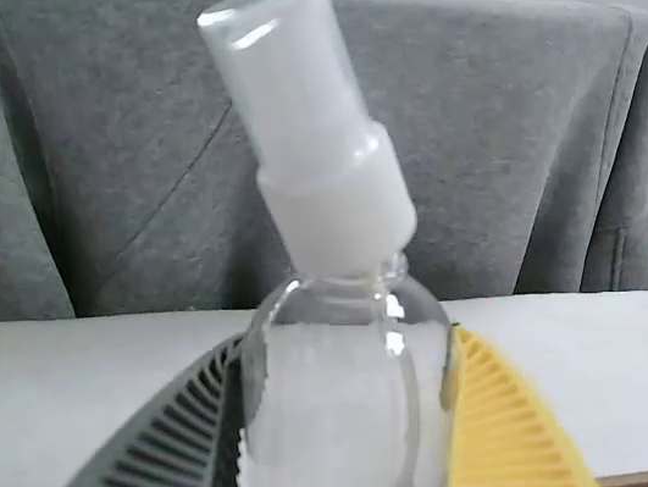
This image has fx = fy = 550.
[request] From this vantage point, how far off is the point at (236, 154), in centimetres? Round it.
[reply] 31 cm
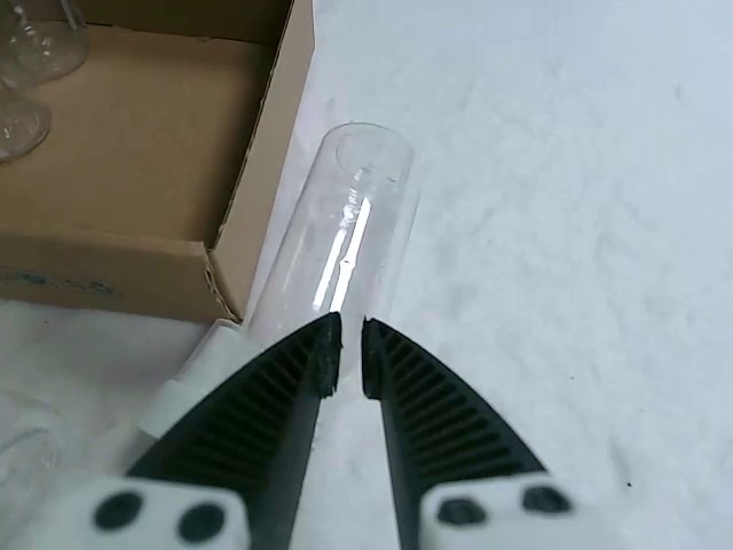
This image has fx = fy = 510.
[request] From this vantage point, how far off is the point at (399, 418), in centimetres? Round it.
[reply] 10 cm
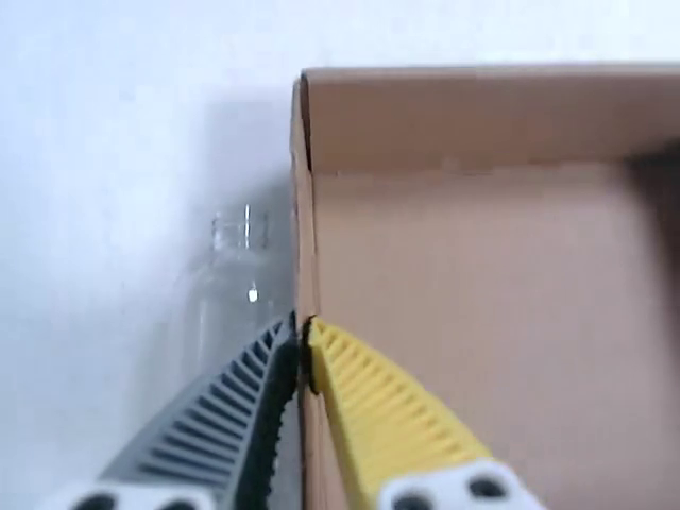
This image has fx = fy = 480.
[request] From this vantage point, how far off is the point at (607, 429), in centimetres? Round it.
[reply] 16 cm
